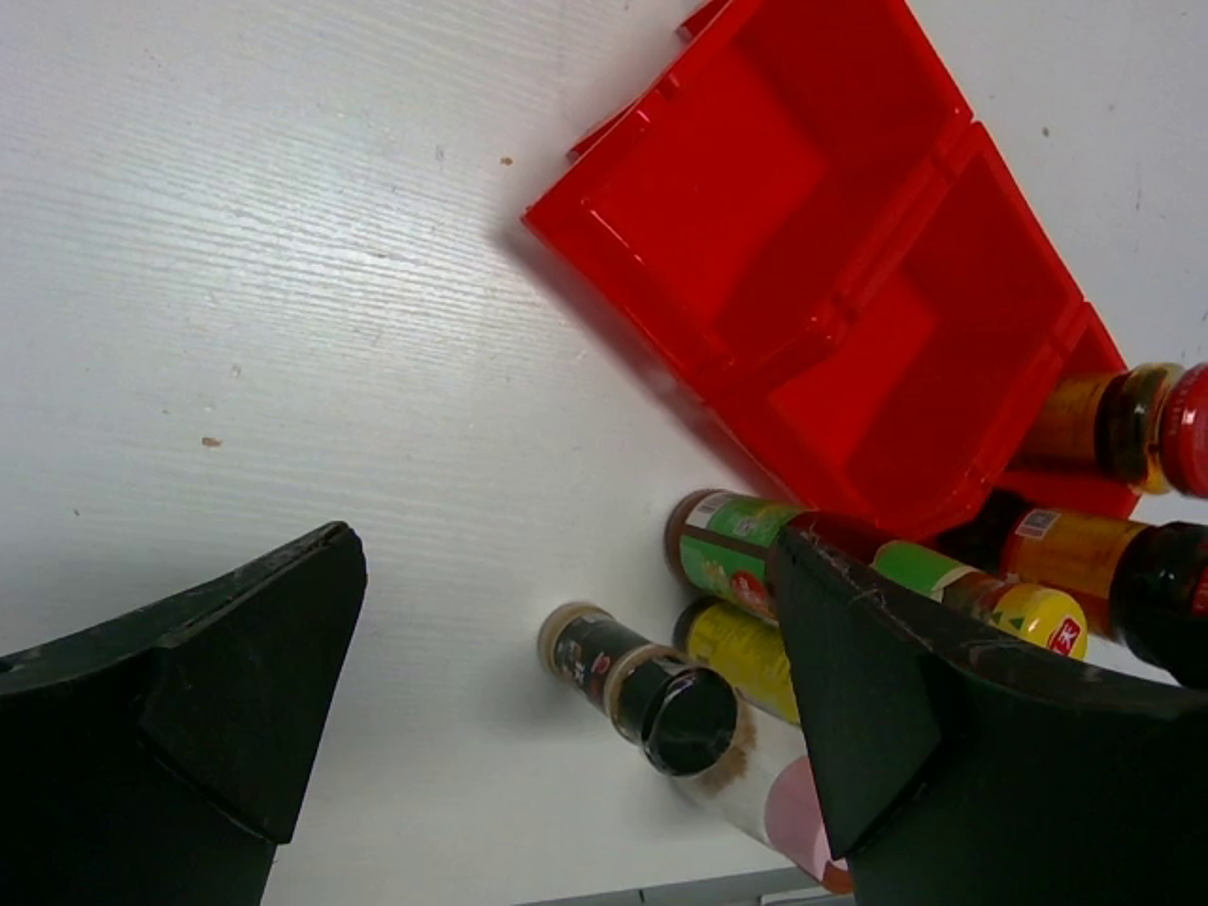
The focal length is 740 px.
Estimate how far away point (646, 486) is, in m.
0.375
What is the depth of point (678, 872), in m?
0.405
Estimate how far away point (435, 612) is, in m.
0.334
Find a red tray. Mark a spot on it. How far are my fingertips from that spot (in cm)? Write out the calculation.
Where the fingertips would meet: pixel (562, 543), depth ≈ 14.9 cm
Red tray: pixel (799, 212), depth ≈ 39.6 cm
Forward = object depth - fingertip depth = 39.6 - 14.9 = 24.7 cm
Right of the fingertips ≈ 11.8 cm
Down from the fingertips ≈ -15.0 cm
Distance = sqrt(forward^2 + right^2 + down^2) = sqrt(24.7^2 + 11.8^2 + (-15.0)^2) = 31.2 cm
